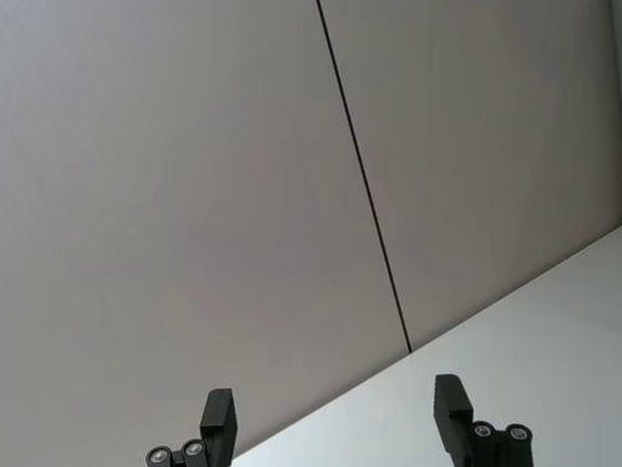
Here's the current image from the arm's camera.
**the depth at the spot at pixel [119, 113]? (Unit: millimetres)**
Maybe 425 millimetres.

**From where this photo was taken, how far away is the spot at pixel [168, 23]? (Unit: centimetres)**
About 43.1 centimetres.

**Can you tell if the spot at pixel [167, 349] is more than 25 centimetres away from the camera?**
yep

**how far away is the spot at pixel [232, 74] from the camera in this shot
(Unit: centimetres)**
Maybe 46.3 centimetres.

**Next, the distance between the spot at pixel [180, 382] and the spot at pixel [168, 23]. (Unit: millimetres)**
Approximately 336 millimetres.

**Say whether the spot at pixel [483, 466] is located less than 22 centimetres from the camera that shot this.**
yep

